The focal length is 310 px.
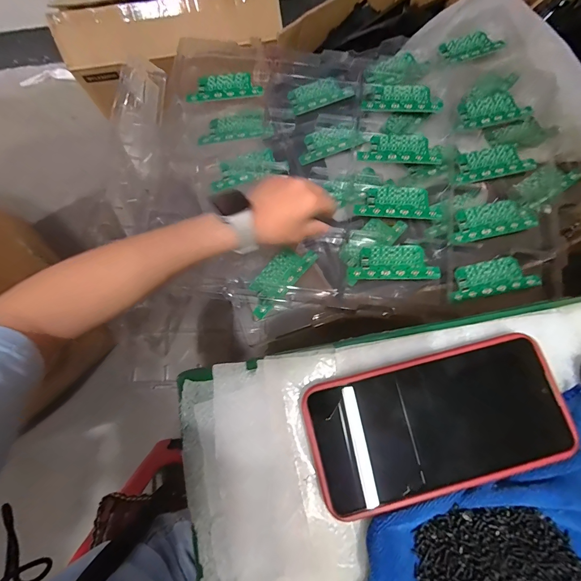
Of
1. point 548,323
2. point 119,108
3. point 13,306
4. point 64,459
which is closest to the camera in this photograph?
point 548,323

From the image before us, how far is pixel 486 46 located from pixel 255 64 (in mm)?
435

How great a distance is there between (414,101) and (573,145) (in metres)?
0.293

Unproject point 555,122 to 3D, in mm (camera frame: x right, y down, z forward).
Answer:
(465, -295, 548)

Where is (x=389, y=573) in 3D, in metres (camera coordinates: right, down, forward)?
(0.055, 0.156, 0.172)

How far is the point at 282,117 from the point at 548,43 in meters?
0.520

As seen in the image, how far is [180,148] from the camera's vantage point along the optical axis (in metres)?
0.556

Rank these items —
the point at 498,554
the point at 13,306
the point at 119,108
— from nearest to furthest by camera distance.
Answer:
the point at 498,554
the point at 13,306
the point at 119,108

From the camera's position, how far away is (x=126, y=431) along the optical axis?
910 millimetres

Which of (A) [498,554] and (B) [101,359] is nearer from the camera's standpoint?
(A) [498,554]

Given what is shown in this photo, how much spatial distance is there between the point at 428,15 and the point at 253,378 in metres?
0.756

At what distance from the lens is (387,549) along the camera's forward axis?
177 millimetres

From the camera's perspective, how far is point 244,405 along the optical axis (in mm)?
208

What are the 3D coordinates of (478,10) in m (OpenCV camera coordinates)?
(0.367, -0.545, 0.608)

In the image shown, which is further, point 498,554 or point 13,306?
point 13,306

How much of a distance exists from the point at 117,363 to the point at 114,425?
178mm

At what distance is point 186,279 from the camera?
995 millimetres

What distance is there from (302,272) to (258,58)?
0.410 m

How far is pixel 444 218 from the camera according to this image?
20.14 inches

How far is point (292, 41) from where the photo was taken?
63.4 cm

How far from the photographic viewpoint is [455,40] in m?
0.591

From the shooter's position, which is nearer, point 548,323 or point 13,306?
point 548,323

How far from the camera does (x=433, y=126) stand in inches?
21.44
